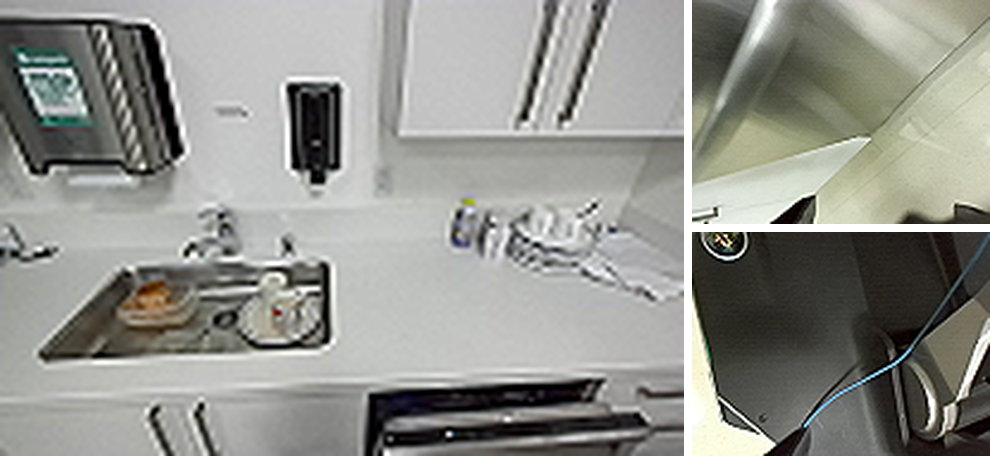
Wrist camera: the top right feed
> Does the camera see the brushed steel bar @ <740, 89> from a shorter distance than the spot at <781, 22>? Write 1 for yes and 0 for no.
0
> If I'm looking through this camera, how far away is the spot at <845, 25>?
30.1 cm.
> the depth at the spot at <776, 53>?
20.8 cm.
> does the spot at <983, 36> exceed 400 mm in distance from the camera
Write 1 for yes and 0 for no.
1
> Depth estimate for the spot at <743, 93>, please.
22.7 cm.
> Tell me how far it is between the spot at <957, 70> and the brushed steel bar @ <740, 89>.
77.2 cm.
